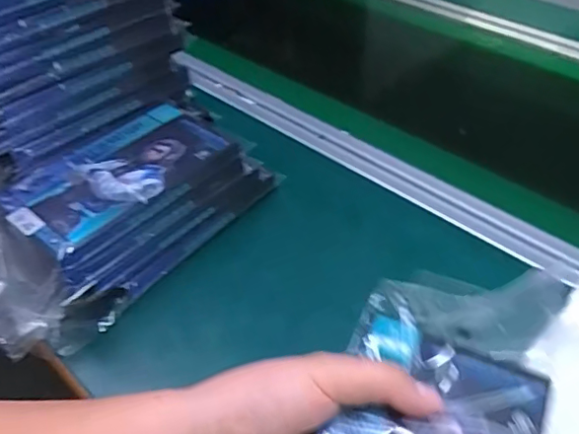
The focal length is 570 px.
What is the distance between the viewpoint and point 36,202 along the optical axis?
0.401m

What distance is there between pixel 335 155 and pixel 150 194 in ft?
0.713

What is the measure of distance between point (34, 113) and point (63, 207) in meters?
0.082

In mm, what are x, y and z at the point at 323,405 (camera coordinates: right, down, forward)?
(16, 87, 261)

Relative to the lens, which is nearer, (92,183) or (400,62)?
(92,183)

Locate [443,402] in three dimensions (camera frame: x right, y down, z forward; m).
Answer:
(0.072, 0.087, 0.265)

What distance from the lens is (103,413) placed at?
0.908ft

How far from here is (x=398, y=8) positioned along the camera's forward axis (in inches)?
32.87

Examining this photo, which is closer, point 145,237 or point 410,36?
point 145,237

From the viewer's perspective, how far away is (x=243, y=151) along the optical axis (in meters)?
0.450

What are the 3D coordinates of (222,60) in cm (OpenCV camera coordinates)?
(-8.6, -20.0, 72.6)

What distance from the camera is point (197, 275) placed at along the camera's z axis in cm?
45.3

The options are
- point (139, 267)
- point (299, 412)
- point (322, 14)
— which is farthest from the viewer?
point (322, 14)

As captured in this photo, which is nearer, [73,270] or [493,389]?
[493,389]

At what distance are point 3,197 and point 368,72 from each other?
672 mm

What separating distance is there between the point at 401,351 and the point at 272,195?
241 millimetres

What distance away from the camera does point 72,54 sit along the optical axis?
42.4 cm

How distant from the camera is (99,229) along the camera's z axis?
383 millimetres

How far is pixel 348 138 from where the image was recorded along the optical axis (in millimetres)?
573

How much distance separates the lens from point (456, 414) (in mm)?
262

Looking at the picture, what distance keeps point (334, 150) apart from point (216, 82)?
0.603ft

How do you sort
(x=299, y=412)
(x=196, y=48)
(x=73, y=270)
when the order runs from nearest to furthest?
(x=299, y=412) → (x=73, y=270) → (x=196, y=48)

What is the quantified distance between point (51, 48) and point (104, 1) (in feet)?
0.181
